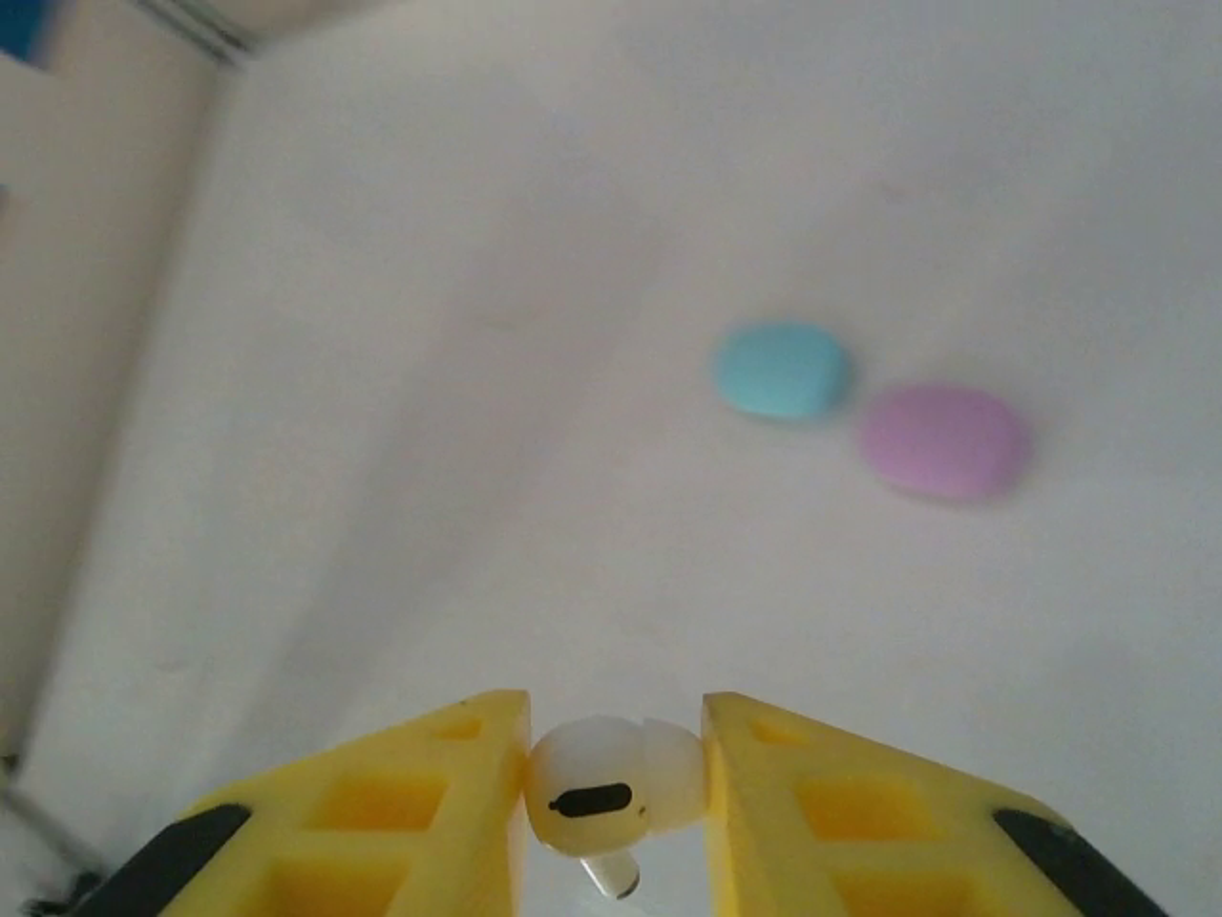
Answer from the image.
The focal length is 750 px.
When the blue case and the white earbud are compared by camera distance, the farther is the blue case.
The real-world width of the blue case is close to 6.0 centimeters.
